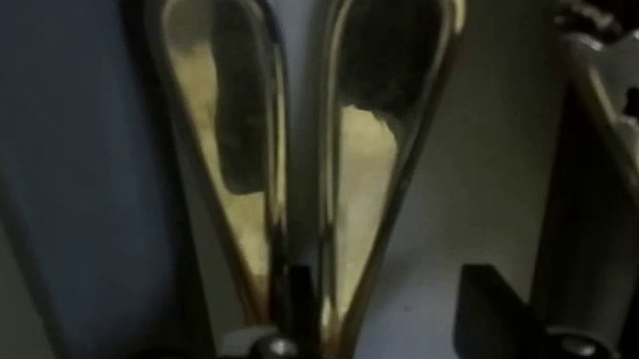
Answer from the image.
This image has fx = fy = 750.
| the spot at (589, 266) depth from viewpoint | 17.9 cm |
| the spot at (200, 22) depth estimate | 13.5 cm |
| the spot at (626, 276) farther than the spot at (220, 108) by | 3.6 cm |
